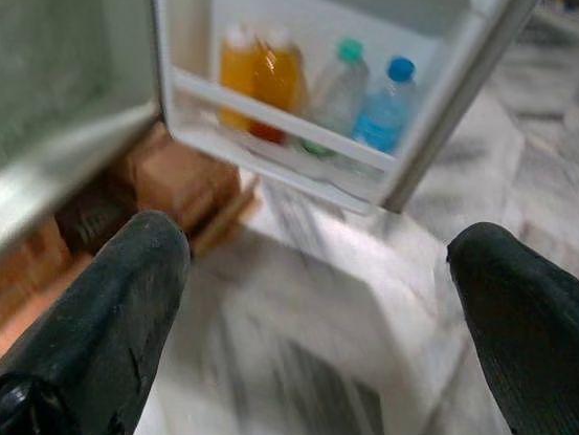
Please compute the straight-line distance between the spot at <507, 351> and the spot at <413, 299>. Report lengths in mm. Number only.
869

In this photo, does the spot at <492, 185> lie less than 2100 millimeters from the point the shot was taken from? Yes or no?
yes

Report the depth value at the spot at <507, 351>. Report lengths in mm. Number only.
79

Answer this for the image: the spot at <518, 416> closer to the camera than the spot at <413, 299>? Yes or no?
yes

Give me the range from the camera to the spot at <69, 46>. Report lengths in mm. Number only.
637

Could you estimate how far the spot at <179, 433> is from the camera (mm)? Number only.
673

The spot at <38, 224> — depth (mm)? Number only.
595

